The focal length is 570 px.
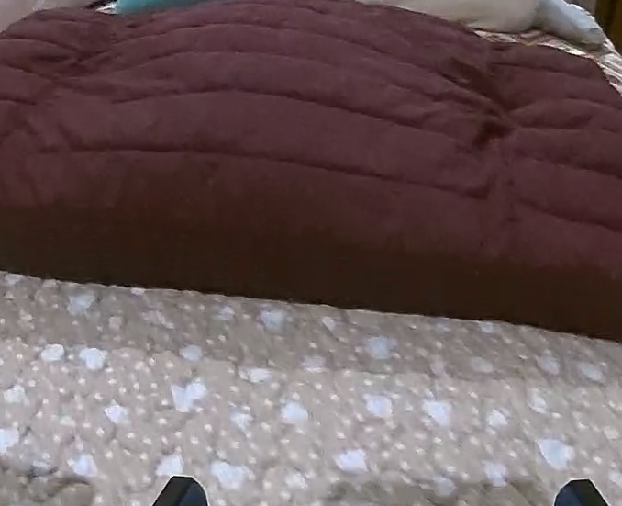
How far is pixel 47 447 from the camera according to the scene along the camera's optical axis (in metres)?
0.236

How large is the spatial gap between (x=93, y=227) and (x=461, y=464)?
231mm

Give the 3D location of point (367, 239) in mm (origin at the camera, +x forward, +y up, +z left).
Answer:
(286, 7, -28)

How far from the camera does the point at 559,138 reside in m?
0.352

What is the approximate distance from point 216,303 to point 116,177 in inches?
3.61

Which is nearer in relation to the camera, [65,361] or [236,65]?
[65,361]

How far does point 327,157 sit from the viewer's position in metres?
0.300

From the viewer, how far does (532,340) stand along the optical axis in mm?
297

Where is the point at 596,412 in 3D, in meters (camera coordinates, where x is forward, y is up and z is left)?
(0.258, -0.081, -0.148)

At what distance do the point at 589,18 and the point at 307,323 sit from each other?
951 millimetres

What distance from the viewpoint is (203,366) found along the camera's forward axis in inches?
11.01

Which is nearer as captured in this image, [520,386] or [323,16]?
[520,386]

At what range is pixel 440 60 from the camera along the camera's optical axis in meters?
0.426

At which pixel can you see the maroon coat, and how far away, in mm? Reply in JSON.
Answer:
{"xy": [290, 162], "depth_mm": 297}

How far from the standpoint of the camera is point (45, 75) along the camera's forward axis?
0.400 meters

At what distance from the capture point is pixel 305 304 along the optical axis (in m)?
0.318

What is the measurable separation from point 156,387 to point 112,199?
10.5cm

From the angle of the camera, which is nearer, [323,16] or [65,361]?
[65,361]
